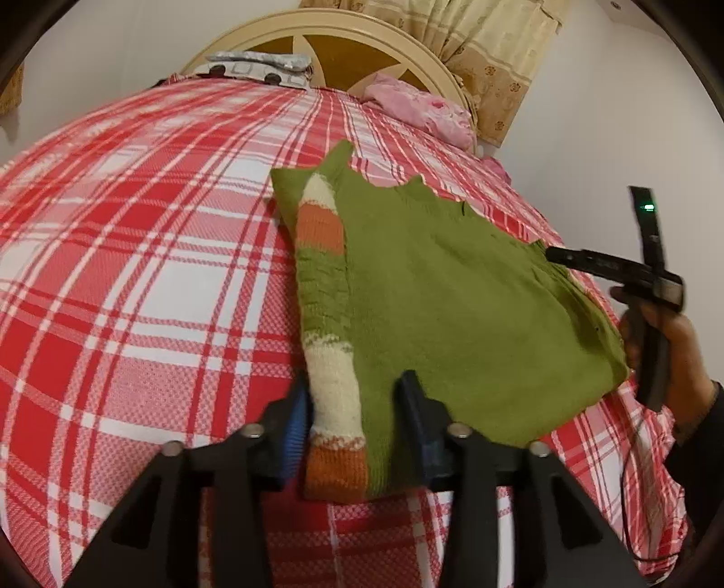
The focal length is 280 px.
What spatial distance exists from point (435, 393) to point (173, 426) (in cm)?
12.1

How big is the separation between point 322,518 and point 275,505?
0.019m

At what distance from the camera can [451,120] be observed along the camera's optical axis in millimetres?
1010

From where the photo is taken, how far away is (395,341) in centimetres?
13.7

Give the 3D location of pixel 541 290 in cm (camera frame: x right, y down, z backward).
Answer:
(18.2, -1.9, -22.4)

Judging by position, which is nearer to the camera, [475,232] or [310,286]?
[310,286]

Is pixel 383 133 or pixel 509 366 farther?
pixel 383 133

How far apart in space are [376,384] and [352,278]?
6.0 cm

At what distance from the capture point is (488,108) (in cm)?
125.5

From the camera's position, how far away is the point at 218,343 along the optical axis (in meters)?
0.119

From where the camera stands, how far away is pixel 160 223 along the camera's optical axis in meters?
0.152

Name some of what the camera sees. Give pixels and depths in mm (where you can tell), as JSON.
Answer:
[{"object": "beige patterned curtain", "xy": [489, 59]}, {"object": "olive-green sweater", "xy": [451, 308], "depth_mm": 170}, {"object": "bedspread", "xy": [135, 280], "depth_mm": 119}, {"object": "pink cloth", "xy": [416, 107], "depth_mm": 976}]

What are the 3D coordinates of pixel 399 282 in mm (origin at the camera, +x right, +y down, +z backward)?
(28, -16, -166)

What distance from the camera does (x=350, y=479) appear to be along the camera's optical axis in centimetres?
8.5

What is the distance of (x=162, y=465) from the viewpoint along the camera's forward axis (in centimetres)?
5.5

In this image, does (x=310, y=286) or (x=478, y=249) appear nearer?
(x=310, y=286)

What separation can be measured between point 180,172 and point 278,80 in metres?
1.120

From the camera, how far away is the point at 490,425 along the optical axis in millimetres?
128
